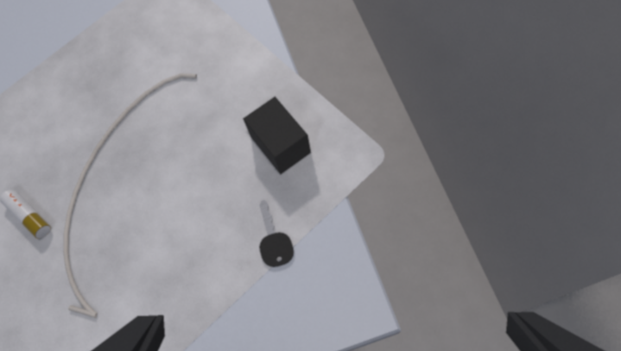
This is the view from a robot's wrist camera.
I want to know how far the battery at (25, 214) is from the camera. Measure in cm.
41.8 centimetres
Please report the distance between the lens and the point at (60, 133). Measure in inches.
18.1 inches
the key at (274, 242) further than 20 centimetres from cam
yes
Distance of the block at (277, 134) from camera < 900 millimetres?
yes
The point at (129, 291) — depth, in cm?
40.3 centimetres
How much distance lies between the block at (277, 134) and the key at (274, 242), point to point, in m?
0.085 metres
